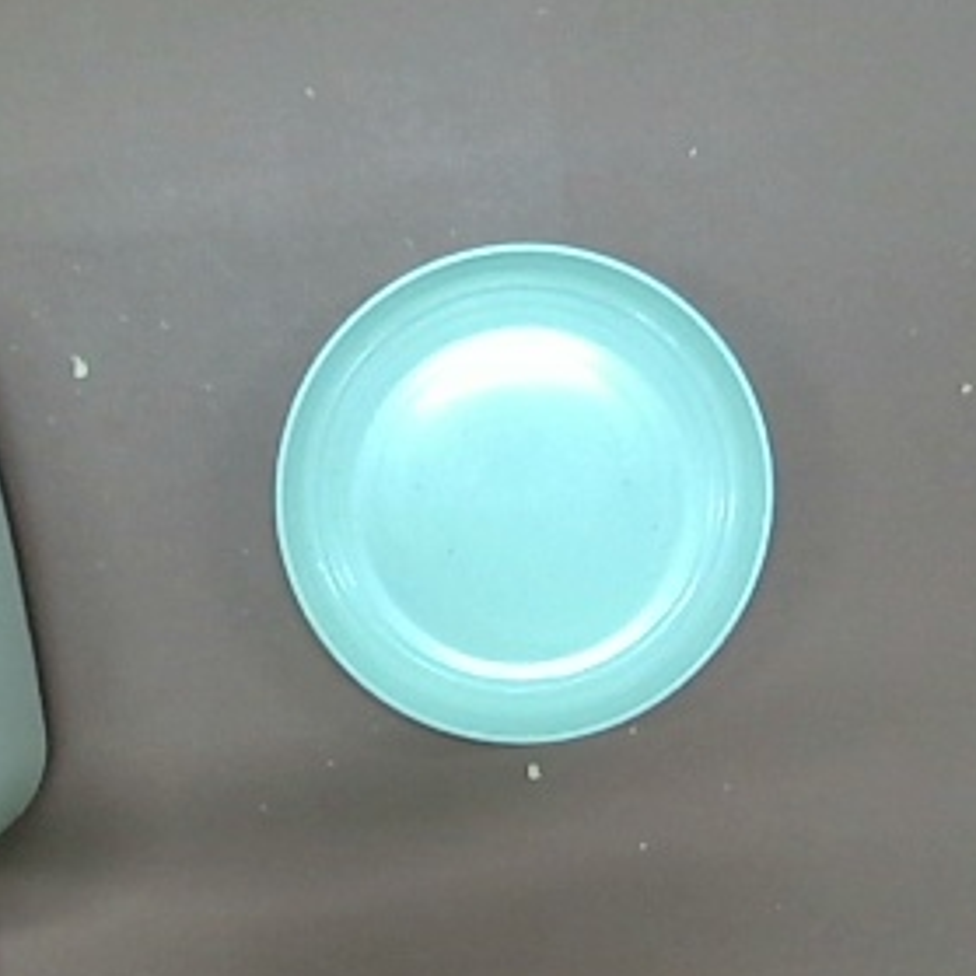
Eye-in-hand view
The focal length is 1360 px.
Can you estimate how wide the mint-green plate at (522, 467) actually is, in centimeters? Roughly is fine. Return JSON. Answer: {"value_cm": 20}
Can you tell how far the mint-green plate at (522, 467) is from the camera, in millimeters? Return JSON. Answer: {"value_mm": 554}
